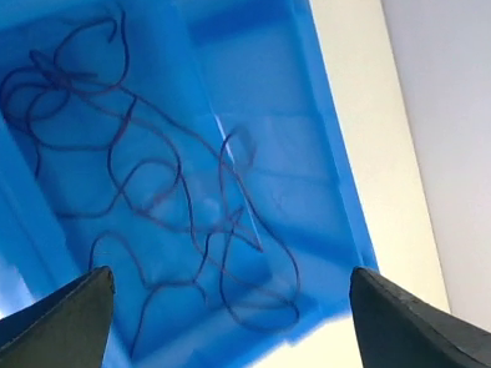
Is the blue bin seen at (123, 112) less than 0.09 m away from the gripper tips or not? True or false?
False
